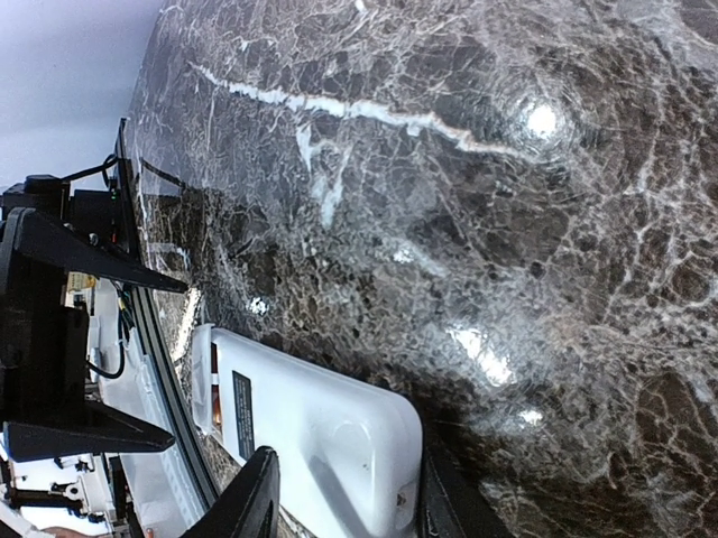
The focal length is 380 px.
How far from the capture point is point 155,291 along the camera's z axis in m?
0.298

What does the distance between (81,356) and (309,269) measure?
0.488 feet

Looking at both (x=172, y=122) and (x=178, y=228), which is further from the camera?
(x=172, y=122)

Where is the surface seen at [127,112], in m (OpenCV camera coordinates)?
(-0.326, -0.232, 0.470)

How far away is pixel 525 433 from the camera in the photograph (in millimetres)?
76

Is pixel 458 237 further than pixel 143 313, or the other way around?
pixel 143 313

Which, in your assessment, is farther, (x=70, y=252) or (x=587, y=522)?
(x=70, y=252)

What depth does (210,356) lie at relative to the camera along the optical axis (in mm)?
154

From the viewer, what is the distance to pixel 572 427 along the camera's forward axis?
0.068 meters

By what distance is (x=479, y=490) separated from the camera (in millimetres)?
84

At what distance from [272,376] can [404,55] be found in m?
0.105

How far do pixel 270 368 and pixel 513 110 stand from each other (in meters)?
0.100

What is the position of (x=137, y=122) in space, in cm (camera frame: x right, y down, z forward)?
(-26.0, -18.1, 40.1)

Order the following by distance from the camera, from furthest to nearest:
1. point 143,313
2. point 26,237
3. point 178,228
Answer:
point 143,313 → point 178,228 → point 26,237

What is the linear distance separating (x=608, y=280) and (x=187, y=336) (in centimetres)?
23.4

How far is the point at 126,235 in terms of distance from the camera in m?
0.363

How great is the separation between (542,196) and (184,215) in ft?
0.730

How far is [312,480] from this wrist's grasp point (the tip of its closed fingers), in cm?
1.3

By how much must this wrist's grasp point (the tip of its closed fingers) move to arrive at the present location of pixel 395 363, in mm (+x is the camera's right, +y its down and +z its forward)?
(13, -26, 12)

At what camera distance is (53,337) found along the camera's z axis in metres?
0.154

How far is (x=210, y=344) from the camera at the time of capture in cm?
15.6

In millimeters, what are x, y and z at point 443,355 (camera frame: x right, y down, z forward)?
(24, 22, 94)

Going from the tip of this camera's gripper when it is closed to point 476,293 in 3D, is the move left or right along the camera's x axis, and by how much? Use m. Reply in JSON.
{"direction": "right", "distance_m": 0.030}

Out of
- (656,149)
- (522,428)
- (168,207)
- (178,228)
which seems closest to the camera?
(656,149)

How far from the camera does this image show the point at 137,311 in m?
0.350

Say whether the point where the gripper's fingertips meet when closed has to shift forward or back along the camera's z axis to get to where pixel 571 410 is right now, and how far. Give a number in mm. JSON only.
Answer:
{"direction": "back", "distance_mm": 25}
